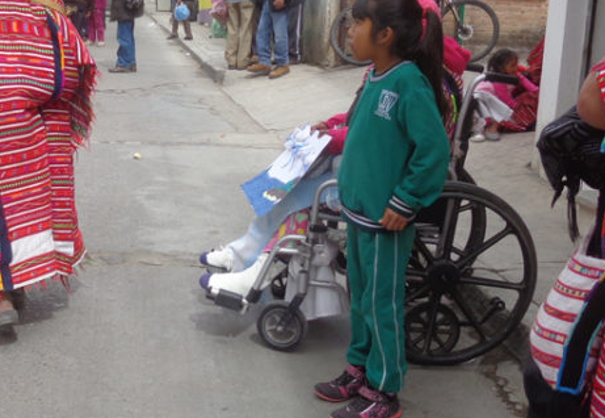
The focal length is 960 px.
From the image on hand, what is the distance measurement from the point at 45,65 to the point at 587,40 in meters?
3.97

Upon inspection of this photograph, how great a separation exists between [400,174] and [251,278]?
1164mm

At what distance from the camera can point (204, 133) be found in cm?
977

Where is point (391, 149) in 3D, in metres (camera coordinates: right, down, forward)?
(0.30, -0.20, 3.25)

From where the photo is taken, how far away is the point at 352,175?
10.9ft

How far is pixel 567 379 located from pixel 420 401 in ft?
5.88

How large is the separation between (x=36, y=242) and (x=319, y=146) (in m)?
1.35

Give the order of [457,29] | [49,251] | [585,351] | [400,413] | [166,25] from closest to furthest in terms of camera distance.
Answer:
[585,351], [400,413], [49,251], [457,29], [166,25]

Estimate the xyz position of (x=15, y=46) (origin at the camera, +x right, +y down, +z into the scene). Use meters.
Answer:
(-1.20, -0.68, 4.11)

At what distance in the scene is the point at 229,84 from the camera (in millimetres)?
13812

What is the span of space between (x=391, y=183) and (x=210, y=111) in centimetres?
834

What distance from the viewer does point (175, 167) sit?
26.3 feet

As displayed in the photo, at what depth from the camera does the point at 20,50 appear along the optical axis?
13.5 feet

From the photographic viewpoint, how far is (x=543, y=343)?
2.09 metres

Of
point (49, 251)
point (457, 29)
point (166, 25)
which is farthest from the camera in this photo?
point (166, 25)

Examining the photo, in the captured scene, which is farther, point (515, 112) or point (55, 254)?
point (515, 112)

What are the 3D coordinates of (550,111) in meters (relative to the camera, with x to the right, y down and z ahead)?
(1.79, -0.71, 6.88)

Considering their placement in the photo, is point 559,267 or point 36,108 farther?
point 559,267

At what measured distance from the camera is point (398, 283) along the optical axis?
339cm

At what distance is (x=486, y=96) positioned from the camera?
4.13 metres

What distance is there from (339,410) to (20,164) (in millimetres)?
1771

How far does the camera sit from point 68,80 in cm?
428

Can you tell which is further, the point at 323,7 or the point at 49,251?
the point at 323,7
